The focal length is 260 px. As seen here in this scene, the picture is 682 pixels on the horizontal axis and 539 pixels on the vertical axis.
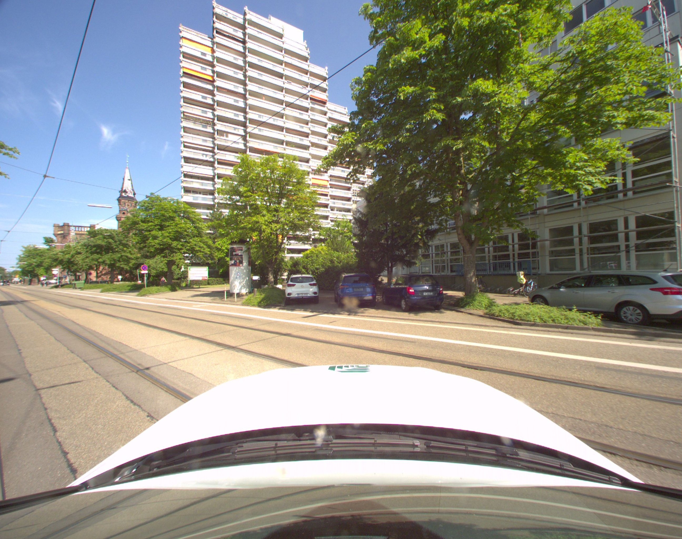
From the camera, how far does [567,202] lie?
47.9 feet

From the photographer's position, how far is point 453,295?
15794 mm

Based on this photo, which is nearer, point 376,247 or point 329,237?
point 376,247

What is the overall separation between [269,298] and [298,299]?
60.8 inches

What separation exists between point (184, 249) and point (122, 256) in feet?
95.8

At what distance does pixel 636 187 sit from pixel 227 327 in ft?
61.8

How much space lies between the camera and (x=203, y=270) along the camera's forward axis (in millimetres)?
39575

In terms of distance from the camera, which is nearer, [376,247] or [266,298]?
[266,298]

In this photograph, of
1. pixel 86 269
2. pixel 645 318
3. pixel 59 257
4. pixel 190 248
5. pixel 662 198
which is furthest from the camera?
pixel 86 269

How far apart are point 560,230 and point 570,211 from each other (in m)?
2.35

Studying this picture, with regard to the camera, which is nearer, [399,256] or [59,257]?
[399,256]

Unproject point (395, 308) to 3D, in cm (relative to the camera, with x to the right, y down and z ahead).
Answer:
(211, 173, 1090)

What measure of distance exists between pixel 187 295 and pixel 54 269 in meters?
87.4

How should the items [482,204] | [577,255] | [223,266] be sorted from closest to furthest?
1. [482,204]
2. [577,255]
3. [223,266]

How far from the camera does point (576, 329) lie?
6454 millimetres

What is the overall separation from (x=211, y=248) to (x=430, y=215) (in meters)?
26.6

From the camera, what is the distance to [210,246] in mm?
30490

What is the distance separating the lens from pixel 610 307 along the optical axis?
7.33m

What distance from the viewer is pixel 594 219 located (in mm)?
14181

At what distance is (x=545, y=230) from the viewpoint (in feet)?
53.2

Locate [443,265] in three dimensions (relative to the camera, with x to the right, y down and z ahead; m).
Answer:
(9.57, -0.27, 25.08)

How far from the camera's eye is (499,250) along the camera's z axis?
22.7 metres

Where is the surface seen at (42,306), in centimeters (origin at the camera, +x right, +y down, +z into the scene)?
(-1783, 223, 1499)
